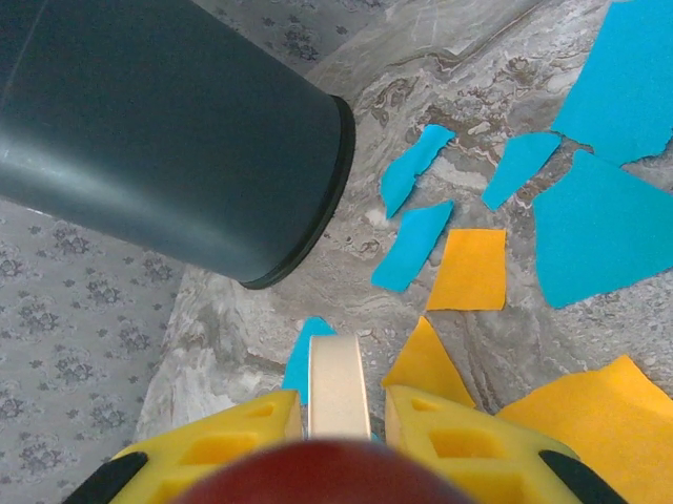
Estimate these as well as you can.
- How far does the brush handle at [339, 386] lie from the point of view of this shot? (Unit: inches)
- 6.2 in.
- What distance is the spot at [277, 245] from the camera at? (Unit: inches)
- 14.7 in.
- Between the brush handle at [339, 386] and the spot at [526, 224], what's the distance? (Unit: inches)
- 5.4 in.
